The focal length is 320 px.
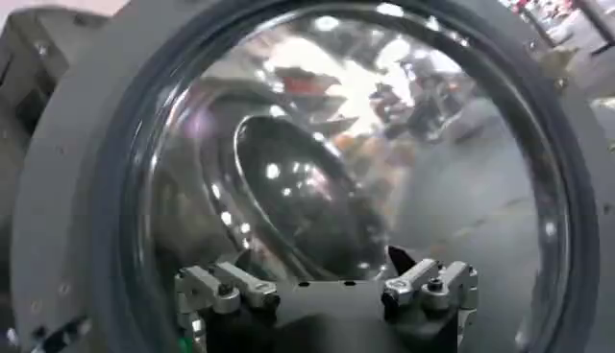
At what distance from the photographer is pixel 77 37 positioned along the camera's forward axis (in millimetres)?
423

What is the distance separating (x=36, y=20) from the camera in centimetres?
40.6

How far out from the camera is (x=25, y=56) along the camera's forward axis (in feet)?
1.290
